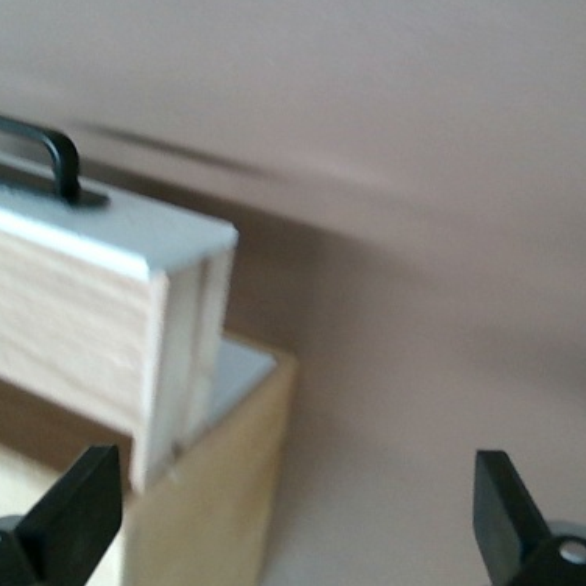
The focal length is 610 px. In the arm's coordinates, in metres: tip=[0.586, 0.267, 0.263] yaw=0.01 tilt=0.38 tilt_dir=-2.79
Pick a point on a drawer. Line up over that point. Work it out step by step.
Drawer: pixel (27, 287)
Where the gripper would land: (462, 242)
Gap right in the picture ≈ -0.244 m
Gap up in the picture ≈ -0.017 m
Picture right, in the arm's axes = (cos(yaw), sin(yaw)) = (cos(0.01), sin(0.01)) = (1.000, 0.010)
Picture up, in the arm's axes = (-sin(yaw), cos(yaw)) = (-0.010, 1.000)
Move = gap right * picture right + gap up * picture up = -0.244 * (1.000, 0.010) + (-0.017) * (-0.010, 1.000) = (-0.244, -0.019) m
Goal = tip + move = (0.586, 0.267) + (-0.244, -0.019) = (0.342, 0.248) m
Length of the move = sqrt((-0.244)^2 + (-0.019)^2) = 0.245 m
Lined up already (within 0.02 m)? 0.245 >= 0.02, so no
